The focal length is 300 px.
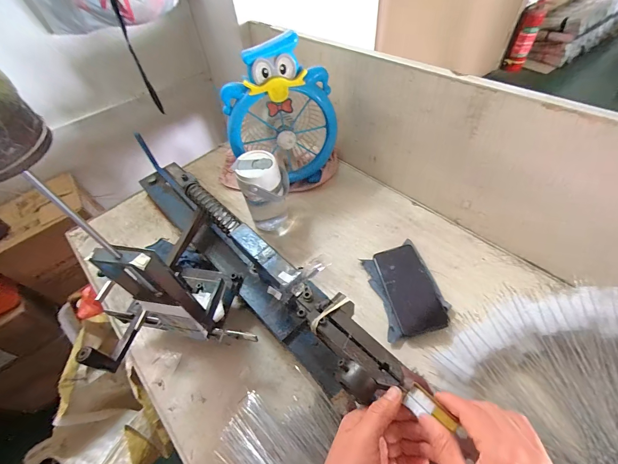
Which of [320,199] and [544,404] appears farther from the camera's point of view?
[320,199]

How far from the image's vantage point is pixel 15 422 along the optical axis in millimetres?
1003

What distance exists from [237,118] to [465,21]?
2.033 meters

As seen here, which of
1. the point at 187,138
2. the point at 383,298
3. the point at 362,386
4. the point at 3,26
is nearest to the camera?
the point at 362,386

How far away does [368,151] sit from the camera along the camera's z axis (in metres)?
0.681

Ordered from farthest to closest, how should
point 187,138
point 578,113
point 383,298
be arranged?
point 187,138, point 383,298, point 578,113

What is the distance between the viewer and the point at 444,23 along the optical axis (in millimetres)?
1816

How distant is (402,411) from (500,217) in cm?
40.7

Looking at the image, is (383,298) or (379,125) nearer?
(383,298)

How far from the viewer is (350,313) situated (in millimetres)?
355

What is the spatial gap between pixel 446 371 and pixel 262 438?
27.4 centimetres

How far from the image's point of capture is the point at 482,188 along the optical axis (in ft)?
1.719

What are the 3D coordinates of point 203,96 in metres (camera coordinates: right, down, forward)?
(-0.385, -0.496, 1.084)

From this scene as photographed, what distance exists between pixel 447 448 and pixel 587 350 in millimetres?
307

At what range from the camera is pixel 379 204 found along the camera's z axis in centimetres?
66.4

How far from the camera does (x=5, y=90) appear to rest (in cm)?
16.4

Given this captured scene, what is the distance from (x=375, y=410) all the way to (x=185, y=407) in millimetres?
318

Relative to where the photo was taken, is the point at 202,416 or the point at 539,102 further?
the point at 202,416

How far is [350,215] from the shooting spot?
652mm

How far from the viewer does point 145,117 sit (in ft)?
3.144

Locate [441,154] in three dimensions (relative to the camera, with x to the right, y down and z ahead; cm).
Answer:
(24.7, -14.4, 55.0)

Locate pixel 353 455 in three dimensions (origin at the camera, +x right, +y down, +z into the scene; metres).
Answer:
(0.038, 0.189, 0.251)

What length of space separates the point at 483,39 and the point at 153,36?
7.288 feet
